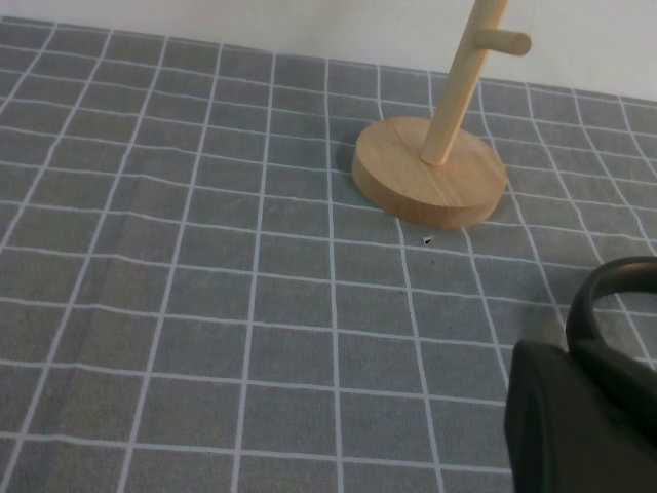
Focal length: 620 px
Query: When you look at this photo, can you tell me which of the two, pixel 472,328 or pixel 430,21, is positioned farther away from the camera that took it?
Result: pixel 430,21
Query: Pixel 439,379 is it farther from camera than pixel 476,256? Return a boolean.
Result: false
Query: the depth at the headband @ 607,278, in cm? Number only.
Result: 41
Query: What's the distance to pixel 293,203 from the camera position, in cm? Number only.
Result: 44
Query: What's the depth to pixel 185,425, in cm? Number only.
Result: 30
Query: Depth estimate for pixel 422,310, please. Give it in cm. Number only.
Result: 38
